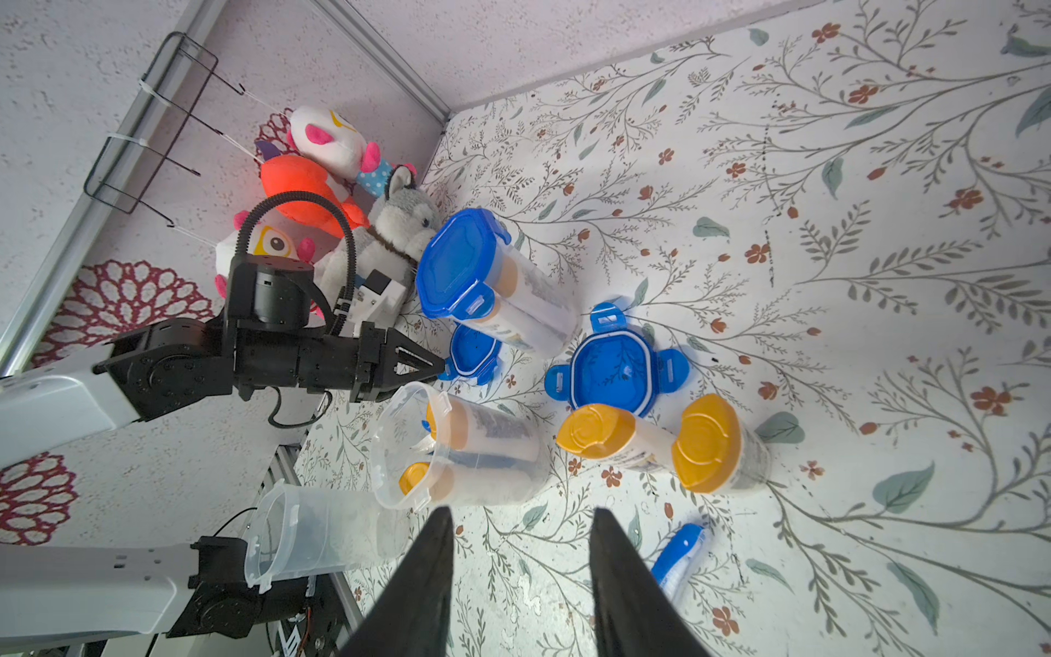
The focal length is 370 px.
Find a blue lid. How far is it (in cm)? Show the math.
Pixel: (457, 295)
Edge pixels: (447, 316), (476, 209)
Size in pixels = √((476 - 447)² + (316 - 209)²) = 111 px
Real size ≈ 8.3 cm
Depth = focal length × real size / size in pixels = 370 × 8.3 / 111 = 27.7 cm
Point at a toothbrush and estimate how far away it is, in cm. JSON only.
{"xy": [676, 562], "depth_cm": 24.2}
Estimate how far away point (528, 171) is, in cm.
51.8
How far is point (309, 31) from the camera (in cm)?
63.6
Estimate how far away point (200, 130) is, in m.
0.557
